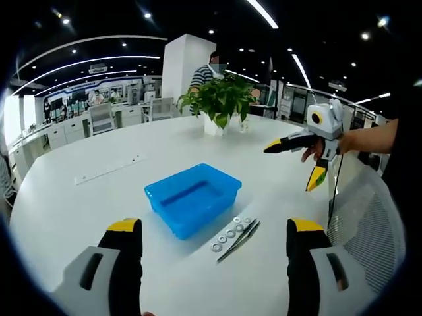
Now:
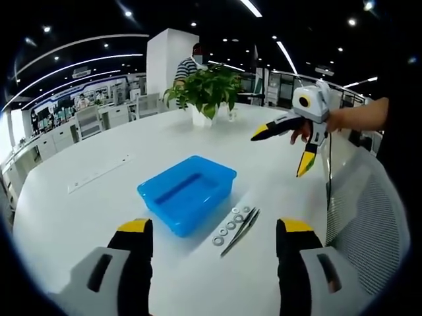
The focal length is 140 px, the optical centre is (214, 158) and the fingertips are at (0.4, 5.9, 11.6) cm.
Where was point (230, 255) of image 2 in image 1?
[227, 261]
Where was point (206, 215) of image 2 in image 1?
[207, 221]
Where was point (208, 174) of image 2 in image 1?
[214, 182]
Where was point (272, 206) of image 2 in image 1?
[274, 219]
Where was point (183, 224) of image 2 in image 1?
[185, 228]
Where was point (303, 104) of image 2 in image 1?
[315, 120]
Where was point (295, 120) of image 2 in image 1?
[308, 137]
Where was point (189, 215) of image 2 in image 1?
[192, 220]
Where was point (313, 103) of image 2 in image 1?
[325, 119]
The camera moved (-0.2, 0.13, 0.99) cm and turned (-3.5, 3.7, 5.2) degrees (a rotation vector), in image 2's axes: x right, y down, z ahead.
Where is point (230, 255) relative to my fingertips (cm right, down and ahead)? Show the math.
Same point in image 1: (227, 261)
Lens distortion: too large to triangulate
Depth ≈ 17.6 cm
Right of the camera ≈ 2.6 cm
Down from the camera ≈ 14.8 cm
Offset = (right, down, depth) − fingertips = (2.6, 14.8, 17.6) − (0.4, 5.9, 11.6) = (2.2, 8.9, 6.0) cm
Between the fingers? no
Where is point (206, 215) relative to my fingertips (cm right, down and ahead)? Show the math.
Same point in image 1: (207, 221)
Lens distortion: small
Without the rotation = (207, 221) rotated by (3.5, -3.7, -5.2) degrees = (203, 212)
Disparity in x = 203 − 206 = -3 px, too small to triangulate
Depth ≈ 23.9 cm
Right of the camera ≈ -1.5 cm
Down from the camera ≈ 10.4 cm
Offset = (right, down, depth) − fingertips = (-1.5, 10.4, 23.9) − (0.4, 5.9, 11.6) = (-1.9, 4.5, 12.3) cm
Between the fingers? no
